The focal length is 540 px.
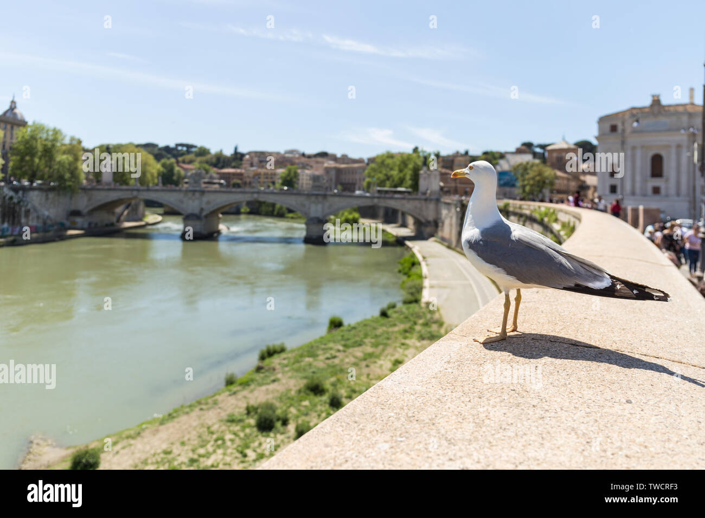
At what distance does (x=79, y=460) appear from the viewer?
8.16 metres

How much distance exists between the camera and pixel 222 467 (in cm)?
812

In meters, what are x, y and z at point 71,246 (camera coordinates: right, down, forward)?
(-20.63, -0.90, 39.38)

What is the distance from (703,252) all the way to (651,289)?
28.8 ft

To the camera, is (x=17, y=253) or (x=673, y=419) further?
(x=17, y=253)

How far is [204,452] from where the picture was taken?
8.71m

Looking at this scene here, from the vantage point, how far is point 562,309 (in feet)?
14.3

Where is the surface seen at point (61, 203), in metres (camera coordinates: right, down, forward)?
(-26.45, -5.05, 48.78)

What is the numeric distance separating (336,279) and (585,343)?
2649 centimetres

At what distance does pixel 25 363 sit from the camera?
13648mm

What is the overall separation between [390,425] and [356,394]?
9.44 m

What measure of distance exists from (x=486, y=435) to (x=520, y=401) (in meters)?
0.41

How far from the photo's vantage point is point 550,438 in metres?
2.08

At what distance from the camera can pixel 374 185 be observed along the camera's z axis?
7425 cm

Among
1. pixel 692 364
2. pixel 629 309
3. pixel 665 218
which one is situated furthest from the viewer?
pixel 665 218

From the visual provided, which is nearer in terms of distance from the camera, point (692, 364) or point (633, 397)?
point (633, 397)

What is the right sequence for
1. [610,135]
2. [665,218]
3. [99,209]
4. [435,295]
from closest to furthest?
1. [435,295]
2. [665,218]
3. [610,135]
4. [99,209]

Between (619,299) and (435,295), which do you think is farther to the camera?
(435,295)

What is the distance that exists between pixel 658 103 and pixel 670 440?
4356 cm

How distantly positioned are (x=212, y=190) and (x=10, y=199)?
659 inches

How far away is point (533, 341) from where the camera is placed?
11.1 ft

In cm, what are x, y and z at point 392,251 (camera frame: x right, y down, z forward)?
(330, -64, 4381)

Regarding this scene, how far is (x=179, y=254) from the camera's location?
122 feet
